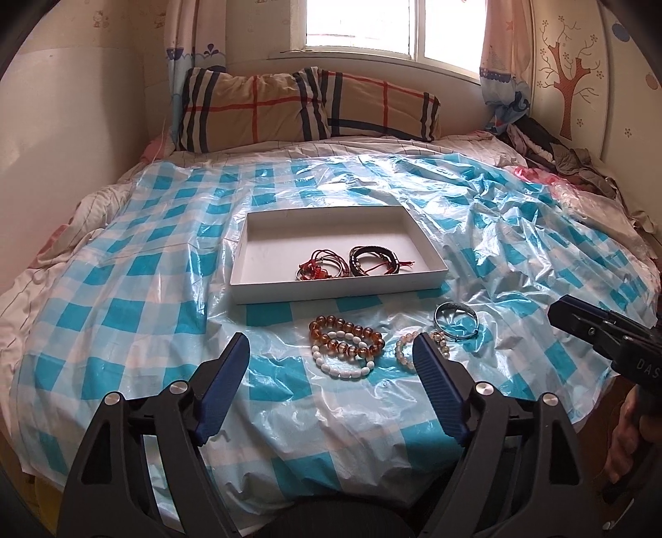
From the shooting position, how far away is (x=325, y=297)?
0.323 metres

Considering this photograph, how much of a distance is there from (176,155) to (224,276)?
823mm

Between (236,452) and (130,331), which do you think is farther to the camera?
(130,331)

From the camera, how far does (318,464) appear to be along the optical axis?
0.149 metres

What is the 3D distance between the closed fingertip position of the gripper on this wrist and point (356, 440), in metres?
0.099

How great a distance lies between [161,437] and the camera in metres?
0.048

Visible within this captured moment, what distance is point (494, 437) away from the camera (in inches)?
1.90

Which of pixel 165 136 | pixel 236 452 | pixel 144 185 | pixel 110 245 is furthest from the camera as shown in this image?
pixel 165 136

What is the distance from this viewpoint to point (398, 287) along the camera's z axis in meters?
0.331

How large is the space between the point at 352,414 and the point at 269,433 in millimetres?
68

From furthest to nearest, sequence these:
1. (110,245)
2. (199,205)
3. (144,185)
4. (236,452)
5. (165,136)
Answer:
(165,136)
(144,185)
(199,205)
(110,245)
(236,452)

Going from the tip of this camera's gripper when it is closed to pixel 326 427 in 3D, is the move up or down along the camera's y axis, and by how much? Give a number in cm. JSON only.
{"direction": "down", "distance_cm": 8.6}

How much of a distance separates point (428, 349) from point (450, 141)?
1.274 m

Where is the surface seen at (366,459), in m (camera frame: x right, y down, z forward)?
(0.028, 0.141, 0.150)

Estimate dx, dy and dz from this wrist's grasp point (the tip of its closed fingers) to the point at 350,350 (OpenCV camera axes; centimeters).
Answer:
(2.2, 4.8, 12.0)

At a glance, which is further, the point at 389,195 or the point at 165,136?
the point at 165,136

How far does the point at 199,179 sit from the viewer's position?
674 mm

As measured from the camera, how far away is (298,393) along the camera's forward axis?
0.197m

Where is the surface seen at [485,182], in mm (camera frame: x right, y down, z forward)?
(483, -271, 651)

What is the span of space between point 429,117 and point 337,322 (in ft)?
3.876

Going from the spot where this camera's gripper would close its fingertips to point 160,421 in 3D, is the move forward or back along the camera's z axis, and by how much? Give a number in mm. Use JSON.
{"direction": "back", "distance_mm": 77}

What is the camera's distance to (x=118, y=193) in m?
0.556

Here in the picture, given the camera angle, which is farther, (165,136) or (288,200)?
(165,136)

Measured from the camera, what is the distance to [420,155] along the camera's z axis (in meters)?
0.837

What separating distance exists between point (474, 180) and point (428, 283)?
0.537 meters

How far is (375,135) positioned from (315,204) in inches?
26.87

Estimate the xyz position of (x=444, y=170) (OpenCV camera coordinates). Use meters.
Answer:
(0.368, -0.317, 0.716)
